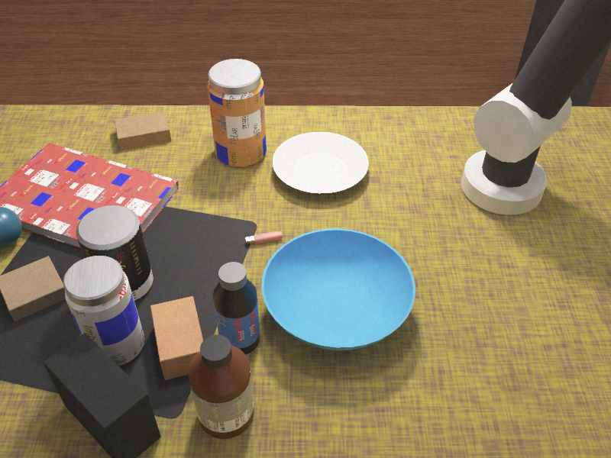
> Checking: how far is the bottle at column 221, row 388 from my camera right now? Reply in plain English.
About 63.1 centimeters.
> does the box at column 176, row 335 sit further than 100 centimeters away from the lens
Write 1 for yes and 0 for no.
0
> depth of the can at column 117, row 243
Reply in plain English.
I'd say 74.7 centimeters.
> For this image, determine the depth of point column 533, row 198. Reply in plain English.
Point column 533, row 198 sits about 92.5 centimeters away.
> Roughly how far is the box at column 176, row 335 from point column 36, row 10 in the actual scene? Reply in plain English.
Around 269.0 centimeters.
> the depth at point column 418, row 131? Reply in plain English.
Somewhere near 108.1 centimeters.
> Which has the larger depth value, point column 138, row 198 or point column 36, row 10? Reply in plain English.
Point column 36, row 10 is farther.
